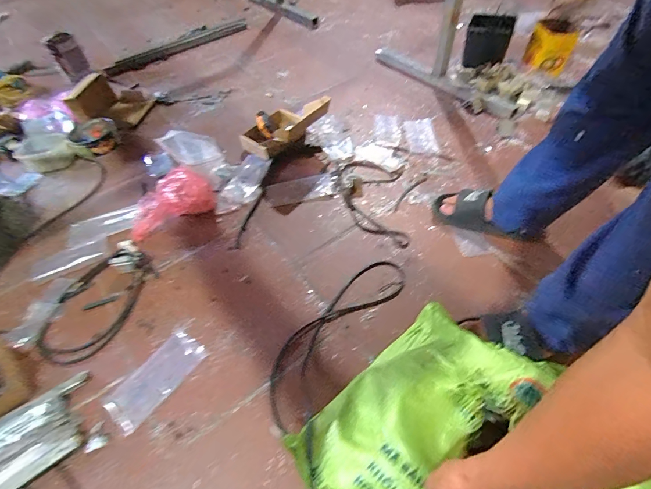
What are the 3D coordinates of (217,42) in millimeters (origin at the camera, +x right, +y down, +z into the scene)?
(-528, -989, 1647)

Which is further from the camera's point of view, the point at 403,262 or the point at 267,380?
the point at 403,262

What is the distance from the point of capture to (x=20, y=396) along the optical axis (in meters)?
0.66

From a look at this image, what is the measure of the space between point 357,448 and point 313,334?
256 mm

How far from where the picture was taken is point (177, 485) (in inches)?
22.50

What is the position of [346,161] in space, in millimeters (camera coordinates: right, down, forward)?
(66, -258, 1046)

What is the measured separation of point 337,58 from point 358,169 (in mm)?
804

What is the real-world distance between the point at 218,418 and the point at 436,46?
159.6 cm

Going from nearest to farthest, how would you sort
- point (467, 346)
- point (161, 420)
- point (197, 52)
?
point (467, 346), point (161, 420), point (197, 52)

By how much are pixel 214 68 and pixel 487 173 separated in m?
1.24

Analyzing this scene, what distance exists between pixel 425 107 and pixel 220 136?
74.5 centimetres

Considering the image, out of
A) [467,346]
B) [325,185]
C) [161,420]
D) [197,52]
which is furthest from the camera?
[197,52]

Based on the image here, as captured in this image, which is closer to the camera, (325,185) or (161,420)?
(161,420)

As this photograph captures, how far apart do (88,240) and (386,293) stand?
79.2 centimetres

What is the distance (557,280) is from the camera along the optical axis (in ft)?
1.88

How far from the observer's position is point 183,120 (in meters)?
1.23

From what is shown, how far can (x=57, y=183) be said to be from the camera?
1.05m

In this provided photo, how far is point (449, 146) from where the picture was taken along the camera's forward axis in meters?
1.05

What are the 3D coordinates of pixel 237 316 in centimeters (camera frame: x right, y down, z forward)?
(-19.7, 16.2, 75.4)

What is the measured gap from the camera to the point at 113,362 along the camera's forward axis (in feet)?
2.32

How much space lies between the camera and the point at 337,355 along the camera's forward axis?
2.252 feet

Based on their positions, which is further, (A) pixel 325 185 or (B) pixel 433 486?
(A) pixel 325 185

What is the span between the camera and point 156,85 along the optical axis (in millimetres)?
1412
